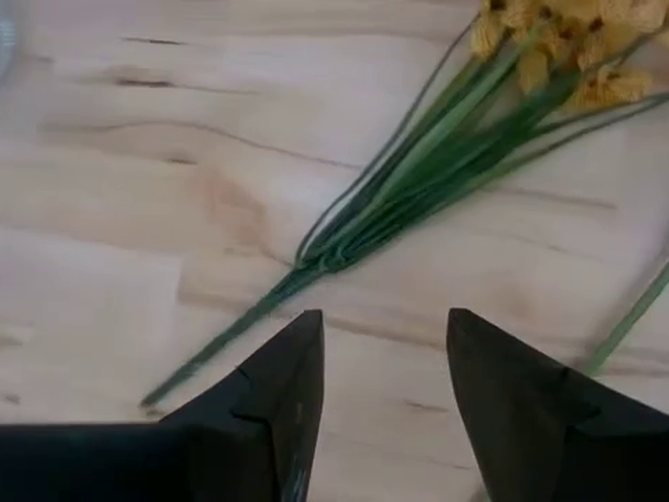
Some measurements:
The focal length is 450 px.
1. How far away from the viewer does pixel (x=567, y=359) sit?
about 18.0 centimeters
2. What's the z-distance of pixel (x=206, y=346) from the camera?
about 21.1 centimeters
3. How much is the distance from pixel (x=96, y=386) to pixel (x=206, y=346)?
about 6.2 centimeters
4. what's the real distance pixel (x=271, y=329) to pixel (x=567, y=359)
about 12.7 centimeters
